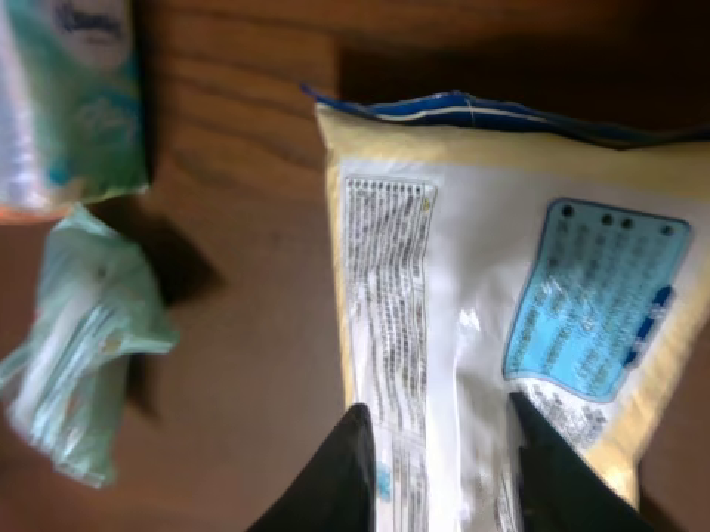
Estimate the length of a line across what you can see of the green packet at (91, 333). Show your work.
Physical size ≈ 10.1 cm
Edge pixels: (38, 450), (134, 243)
Apparent size = sqrt((134 - 38)^2 + (450 - 243)^2) = 228 px
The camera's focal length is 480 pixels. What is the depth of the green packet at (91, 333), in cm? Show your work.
Distance from the camera = focal length * physical size / apparent size = 480 * 10.1 / 228 = 21.3 cm
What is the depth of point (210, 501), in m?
0.257
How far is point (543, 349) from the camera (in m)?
0.133
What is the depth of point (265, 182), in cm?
18.7
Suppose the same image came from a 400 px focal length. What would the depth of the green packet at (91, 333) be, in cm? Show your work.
Distance from the camera = focal length * physical size / apparent size = 400 * 10.1 / 228 = 17.7 cm
